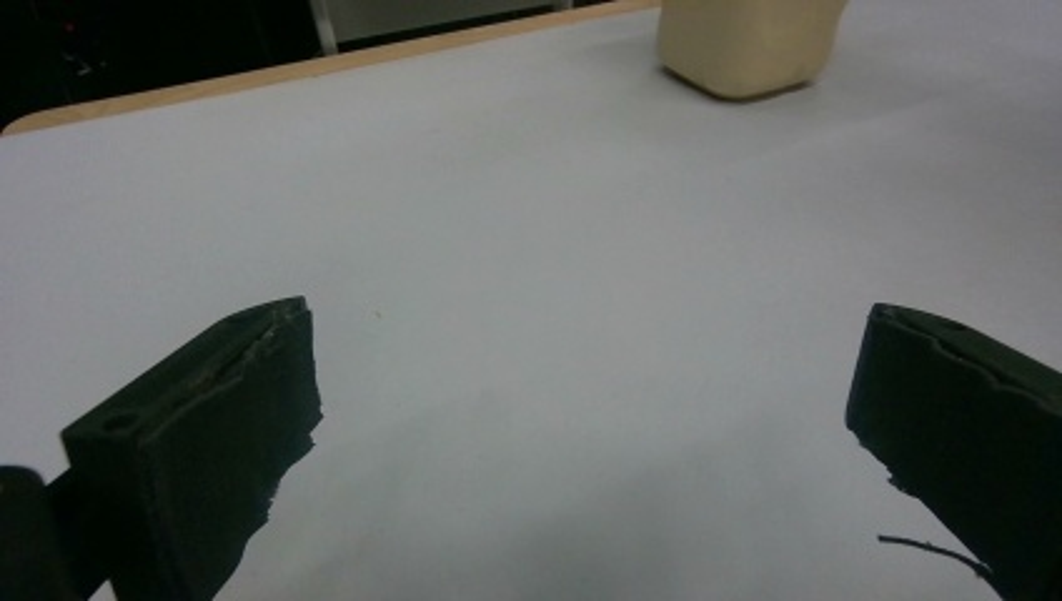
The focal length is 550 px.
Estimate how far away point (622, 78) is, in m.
0.345
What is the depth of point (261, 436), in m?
0.071
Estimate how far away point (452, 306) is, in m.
0.198
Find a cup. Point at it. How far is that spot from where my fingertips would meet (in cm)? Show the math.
Where the fingertips would meet: pixel (577, 337), depth ≈ 11.4 cm
Cup: pixel (750, 46), depth ≈ 28.7 cm
Ahead = object depth - fingertip depth = 28.7 - 11.4 = 17.3 cm
Right of the fingertips ≈ 10.7 cm
Down from the fingertips ≈ -14.3 cm
Straight-line distance = √(ahead² + right² + down²) = √(17.3² + 10.7² + (-14.3)²) = 24.9 cm
